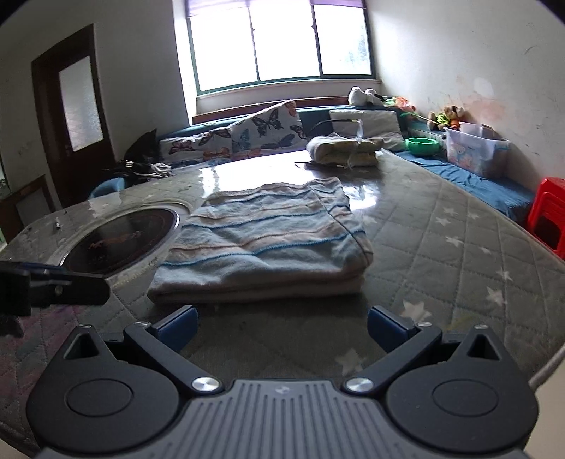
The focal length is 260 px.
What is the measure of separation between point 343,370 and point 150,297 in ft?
0.594

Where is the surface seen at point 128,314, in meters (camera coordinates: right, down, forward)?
(-0.153, 0.069, 0.224)

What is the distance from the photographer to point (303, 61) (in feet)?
8.002

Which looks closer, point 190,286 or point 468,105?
point 190,286

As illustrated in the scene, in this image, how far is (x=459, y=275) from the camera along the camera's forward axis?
0.212 metres

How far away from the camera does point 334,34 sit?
89.21 inches

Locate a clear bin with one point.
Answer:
(475, 150)

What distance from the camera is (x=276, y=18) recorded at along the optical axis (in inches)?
83.59

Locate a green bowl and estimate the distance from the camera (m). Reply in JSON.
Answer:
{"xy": [421, 145], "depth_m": 1.614}

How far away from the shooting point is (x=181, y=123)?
6.521 feet

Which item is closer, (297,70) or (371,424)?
(371,424)

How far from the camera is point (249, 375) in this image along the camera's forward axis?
0.163 meters

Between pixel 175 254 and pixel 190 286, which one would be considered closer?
pixel 190 286

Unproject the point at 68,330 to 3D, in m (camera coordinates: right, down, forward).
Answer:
(-0.231, 0.093, 0.203)

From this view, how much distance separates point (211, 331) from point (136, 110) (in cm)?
239.7

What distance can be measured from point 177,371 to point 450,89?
2.370 metres

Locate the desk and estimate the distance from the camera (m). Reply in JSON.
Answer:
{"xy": [441, 247], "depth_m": 0.254}

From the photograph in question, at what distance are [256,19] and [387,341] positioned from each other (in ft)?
10.645

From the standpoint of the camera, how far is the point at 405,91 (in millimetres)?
2110

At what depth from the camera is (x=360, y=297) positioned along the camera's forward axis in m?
0.212
